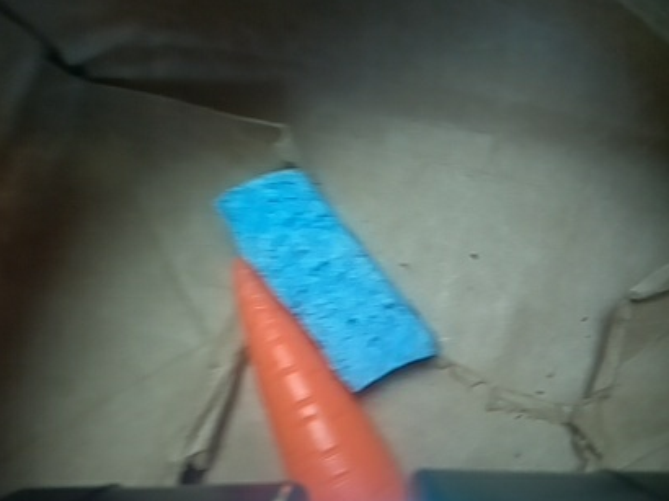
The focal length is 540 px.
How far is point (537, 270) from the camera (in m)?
0.160
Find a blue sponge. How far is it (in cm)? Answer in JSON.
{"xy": [287, 232], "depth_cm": 14.7}
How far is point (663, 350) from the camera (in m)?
0.148
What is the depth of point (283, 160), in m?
0.170
